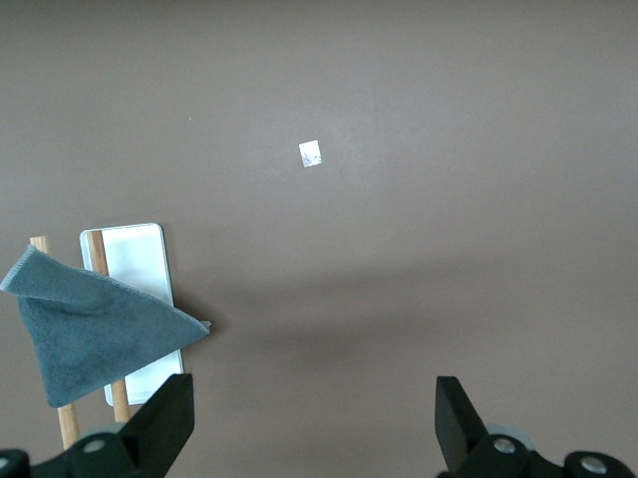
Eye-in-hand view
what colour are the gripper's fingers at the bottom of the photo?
black
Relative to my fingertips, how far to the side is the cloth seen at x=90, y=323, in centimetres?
25.0 cm left to line up with the cloth seen at x=90, y=323.
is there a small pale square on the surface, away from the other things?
yes, there's a small pale square on its own near the middle.
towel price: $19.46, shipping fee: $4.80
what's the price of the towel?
$19.46
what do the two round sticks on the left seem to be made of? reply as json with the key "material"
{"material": "wood"}
